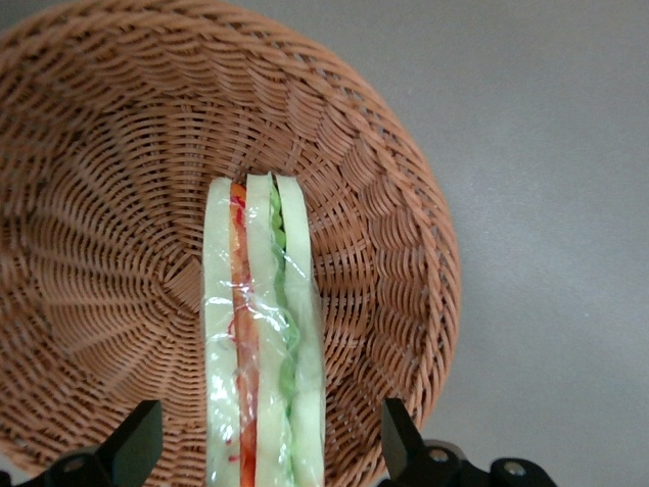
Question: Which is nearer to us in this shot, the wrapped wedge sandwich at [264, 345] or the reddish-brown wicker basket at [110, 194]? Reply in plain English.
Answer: Looking at the wrapped wedge sandwich at [264, 345] and the reddish-brown wicker basket at [110, 194], what sits nearer the lens is the wrapped wedge sandwich.

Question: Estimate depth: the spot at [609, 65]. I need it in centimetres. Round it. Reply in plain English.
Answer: Along the camera's viewing axis, the spot at [609, 65] is 22 centimetres out.

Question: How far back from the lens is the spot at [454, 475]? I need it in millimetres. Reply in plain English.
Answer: The depth of the spot at [454, 475] is 96 millimetres.

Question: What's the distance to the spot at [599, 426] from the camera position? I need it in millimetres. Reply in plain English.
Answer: In this image, the depth of the spot at [599, 426] is roughly 268 millimetres.

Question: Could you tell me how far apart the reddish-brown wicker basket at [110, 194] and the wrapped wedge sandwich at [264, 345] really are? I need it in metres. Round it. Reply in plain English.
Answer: A string stretched from the reddish-brown wicker basket at [110, 194] to the wrapped wedge sandwich at [264, 345] would measure 0.14 metres.

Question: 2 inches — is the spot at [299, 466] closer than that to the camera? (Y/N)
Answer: N

